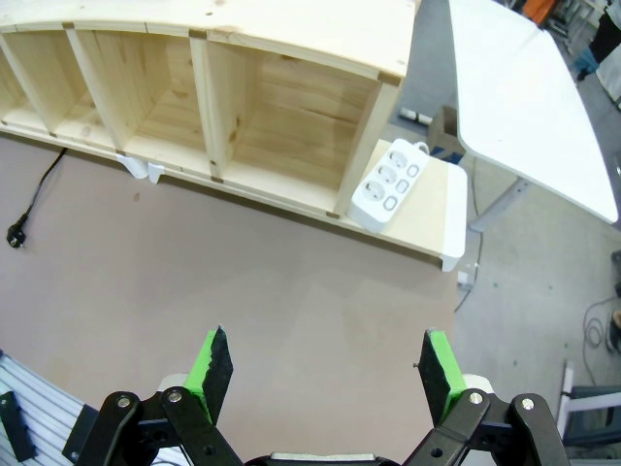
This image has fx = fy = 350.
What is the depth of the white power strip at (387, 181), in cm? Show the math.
Physical size ≈ 7.1 cm
Edges: (371, 170), (406, 194)
Size in pixels = √((406 - 371)² + (194 - 170)²) = 42 px
Depth = focal length × physical size / size in pixels = 350 × 7.1 / 42 = 59.2 cm
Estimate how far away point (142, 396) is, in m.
0.45
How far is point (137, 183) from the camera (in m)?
0.58
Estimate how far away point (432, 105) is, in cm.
221.8
